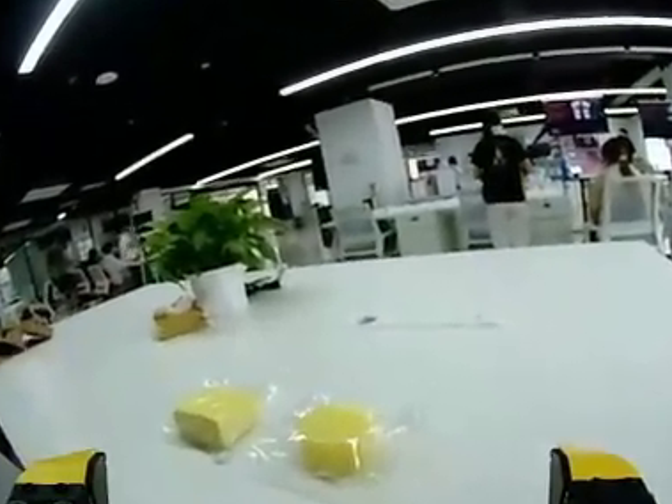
Q1. Suppose we store range-from-camera for the green plant and the yellow silicone block near [215, 417]. Which gets the minimum of the two ranges, the green plant or the yellow silicone block near [215, 417]?
A1. the yellow silicone block

Q2. Reading the picture downward from its upper edge, which comes last, the green plant or the yellow silicone block near [215, 417]?
A2. the yellow silicone block

Q3. Where would you grab the green plant, its right or left side, to pull it out toward the nearest side edge of the image?
A3. left

